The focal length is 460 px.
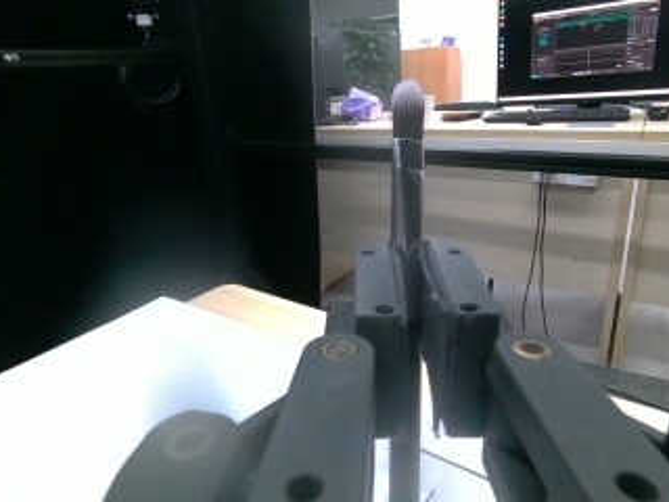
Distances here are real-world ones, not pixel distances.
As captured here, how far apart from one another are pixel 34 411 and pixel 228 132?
119.8 cm

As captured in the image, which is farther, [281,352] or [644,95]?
[644,95]

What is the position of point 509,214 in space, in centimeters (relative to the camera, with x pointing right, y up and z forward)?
(55.1, 11.5, 139.7)

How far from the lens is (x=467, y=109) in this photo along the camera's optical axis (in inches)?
71.18

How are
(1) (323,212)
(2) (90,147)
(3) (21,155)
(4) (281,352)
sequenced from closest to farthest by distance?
(4) (281,352)
(3) (21,155)
(2) (90,147)
(1) (323,212)

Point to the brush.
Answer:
[406,137]

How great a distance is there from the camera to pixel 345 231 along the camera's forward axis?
1.838 meters

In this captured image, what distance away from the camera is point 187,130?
156.4cm

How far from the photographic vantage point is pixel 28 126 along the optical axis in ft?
3.911

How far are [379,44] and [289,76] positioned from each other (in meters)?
2.490

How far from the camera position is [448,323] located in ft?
0.259

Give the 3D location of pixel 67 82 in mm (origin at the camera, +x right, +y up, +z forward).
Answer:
(-713, 453, 1266)

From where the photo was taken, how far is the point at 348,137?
5.172 ft

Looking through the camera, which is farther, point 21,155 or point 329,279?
point 329,279

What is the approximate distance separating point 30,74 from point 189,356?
109.4 cm

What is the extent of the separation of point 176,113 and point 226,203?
0.338 m

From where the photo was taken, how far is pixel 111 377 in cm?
46.0

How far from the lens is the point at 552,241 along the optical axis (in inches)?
53.09
